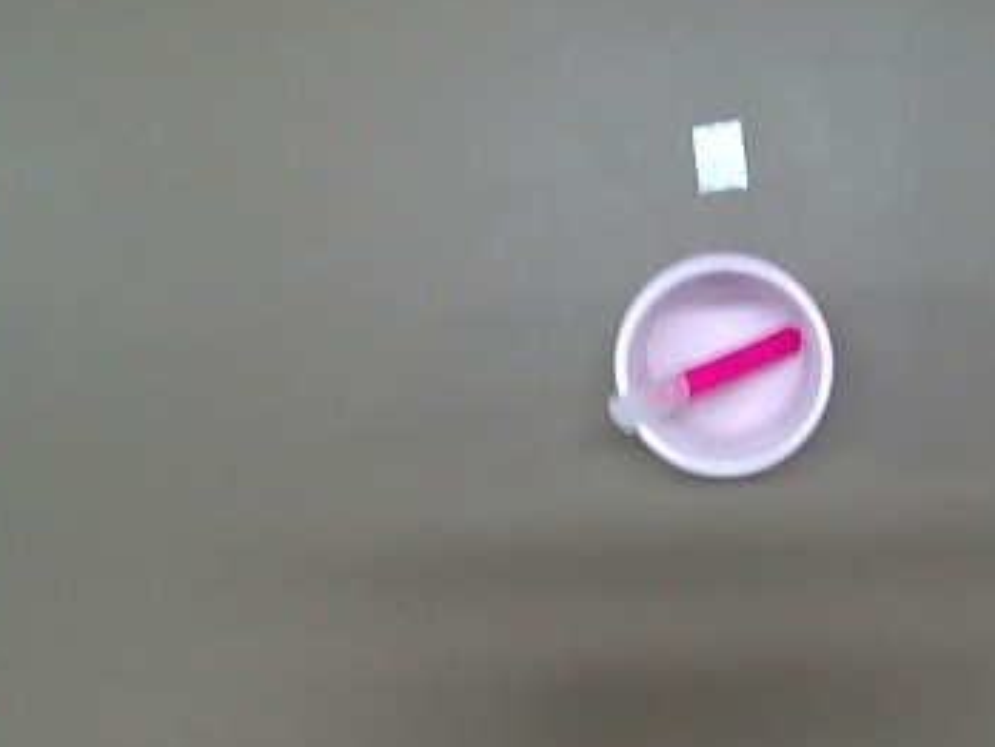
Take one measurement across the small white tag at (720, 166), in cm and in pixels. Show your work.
True size: about 3.2 cm
Edges: (715, 124), (724, 192)
Size in the image = sqrt((724 - 715)^2 + (192 - 124)^2) = 69 px
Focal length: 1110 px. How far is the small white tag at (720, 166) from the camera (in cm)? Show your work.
Distance = focal length * true size / size in the image = 1110 * 3.2 / 69 = 51.5 cm
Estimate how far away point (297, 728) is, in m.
0.58
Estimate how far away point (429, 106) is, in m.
0.53
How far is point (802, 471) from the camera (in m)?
0.55
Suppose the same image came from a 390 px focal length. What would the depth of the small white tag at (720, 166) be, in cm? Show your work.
Distance = focal length * true size / size in the image = 390 * 3.2 / 69 = 18.1 cm
